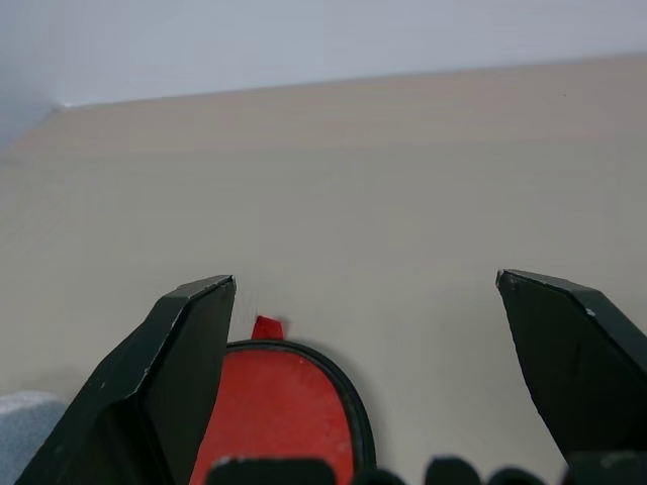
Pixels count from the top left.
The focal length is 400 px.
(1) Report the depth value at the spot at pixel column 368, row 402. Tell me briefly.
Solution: Estimated at 245 millimeters.
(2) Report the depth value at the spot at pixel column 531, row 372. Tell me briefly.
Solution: Estimated at 87 millimeters.
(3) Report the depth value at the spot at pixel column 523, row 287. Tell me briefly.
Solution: Estimated at 92 millimeters.
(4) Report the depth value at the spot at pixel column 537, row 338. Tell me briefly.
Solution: Estimated at 85 millimeters.
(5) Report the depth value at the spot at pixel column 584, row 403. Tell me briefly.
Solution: Estimated at 70 millimeters.
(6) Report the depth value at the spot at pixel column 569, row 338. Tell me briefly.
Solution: Estimated at 74 millimeters.
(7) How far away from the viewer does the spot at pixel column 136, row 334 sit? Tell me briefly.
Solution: 69 millimeters from the camera.
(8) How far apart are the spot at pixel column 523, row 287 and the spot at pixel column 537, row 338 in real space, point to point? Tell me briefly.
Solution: Roughly 12 millimeters.
